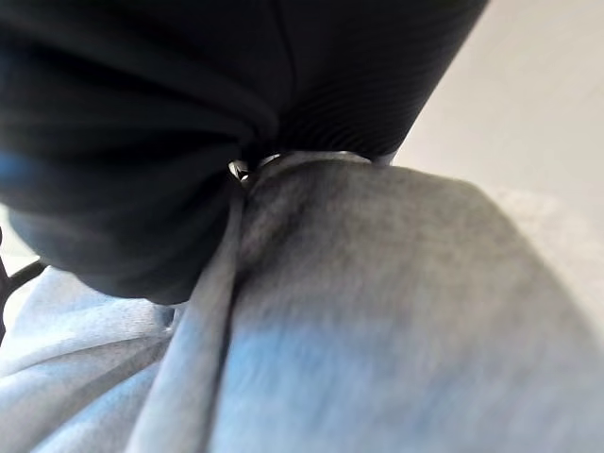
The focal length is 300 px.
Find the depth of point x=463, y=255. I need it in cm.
8.6 cm.
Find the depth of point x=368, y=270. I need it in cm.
7.8 cm.
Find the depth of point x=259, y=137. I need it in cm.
6.2 cm.
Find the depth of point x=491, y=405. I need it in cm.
6.4 cm.
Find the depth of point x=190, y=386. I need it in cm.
6.3 cm.
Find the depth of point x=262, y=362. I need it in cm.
6.5 cm.
